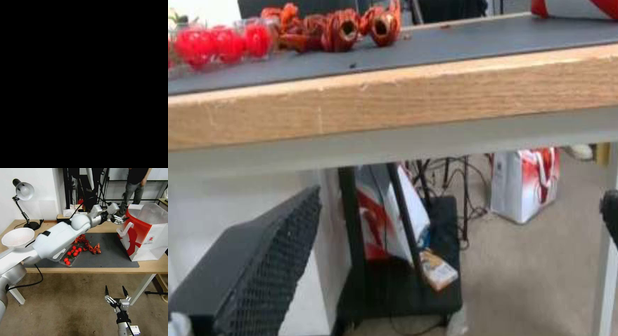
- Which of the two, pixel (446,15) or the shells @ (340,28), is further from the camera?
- Pixel (446,15) lies farther out.
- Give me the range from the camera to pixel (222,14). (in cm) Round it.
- Its depth is about 87 centimeters.
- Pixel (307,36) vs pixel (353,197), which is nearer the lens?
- Pixel (307,36) is closer.
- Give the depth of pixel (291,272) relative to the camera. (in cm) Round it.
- I'd estimate 10 centimeters.
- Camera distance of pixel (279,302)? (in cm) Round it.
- About 10 centimeters from the camera.
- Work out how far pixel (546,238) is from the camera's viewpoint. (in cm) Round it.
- Looks like 142 centimeters.
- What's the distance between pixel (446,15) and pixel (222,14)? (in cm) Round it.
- Around 209 centimeters.
